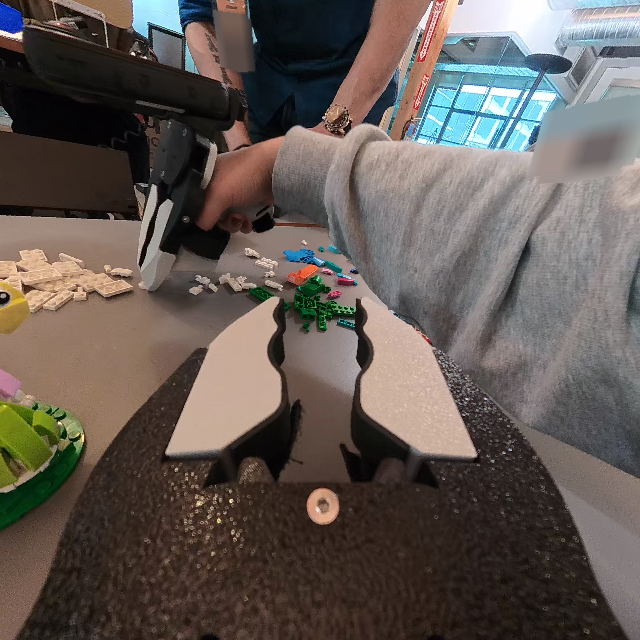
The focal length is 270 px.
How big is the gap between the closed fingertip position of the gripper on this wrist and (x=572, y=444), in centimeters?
16.1

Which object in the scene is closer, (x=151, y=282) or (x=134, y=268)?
(x=151, y=282)

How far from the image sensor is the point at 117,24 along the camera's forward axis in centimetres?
105.4

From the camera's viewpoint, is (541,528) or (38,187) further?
(38,187)

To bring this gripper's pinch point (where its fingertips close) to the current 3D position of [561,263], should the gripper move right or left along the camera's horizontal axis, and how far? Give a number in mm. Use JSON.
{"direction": "right", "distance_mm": 119}

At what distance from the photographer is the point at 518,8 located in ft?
10.68

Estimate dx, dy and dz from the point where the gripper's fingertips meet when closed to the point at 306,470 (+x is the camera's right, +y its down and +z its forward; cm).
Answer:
(-0.9, 10.2, 2.1)

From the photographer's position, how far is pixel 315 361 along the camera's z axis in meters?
0.24

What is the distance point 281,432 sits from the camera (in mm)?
73

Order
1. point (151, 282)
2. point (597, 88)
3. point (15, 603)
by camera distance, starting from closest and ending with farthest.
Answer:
point (15, 603) < point (151, 282) < point (597, 88)

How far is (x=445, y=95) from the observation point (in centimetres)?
485.7

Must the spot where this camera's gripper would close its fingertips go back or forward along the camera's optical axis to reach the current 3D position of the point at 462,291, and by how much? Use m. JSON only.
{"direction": "forward", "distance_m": 0.026}

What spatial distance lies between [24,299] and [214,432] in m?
0.13

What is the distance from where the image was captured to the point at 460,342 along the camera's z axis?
17.2 centimetres

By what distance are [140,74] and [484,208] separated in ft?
0.75

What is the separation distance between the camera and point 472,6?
11.480ft

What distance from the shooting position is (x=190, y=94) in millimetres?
191

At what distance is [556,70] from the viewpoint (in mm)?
2563

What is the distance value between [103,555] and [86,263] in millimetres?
317

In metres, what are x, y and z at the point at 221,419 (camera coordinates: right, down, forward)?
(-0.025, 0.026, 0.069)

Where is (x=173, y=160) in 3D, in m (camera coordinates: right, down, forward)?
(-0.116, -0.127, 0.213)

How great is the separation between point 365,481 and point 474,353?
0.341 feet

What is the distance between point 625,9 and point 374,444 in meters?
6.03

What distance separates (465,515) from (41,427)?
16.1 centimetres

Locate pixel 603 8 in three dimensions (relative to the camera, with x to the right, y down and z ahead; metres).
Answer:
(3.500, -3.850, 3.319)

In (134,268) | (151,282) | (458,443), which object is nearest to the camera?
(458,443)

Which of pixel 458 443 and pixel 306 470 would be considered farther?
pixel 306 470
